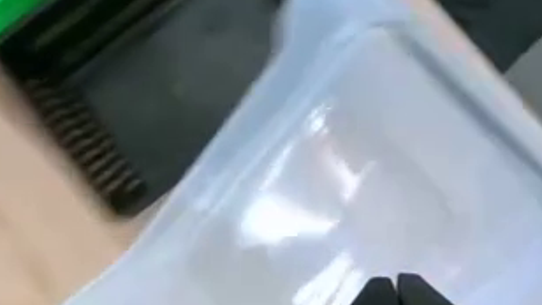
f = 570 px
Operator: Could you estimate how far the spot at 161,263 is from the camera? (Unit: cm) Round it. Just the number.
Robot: 39
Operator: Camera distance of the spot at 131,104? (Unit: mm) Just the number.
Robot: 369
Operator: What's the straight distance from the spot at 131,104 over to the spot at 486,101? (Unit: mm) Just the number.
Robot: 230
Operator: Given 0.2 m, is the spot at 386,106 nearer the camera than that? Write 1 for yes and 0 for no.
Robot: 0
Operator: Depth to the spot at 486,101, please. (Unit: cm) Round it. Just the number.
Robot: 37
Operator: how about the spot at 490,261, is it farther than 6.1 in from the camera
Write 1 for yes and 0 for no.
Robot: 1
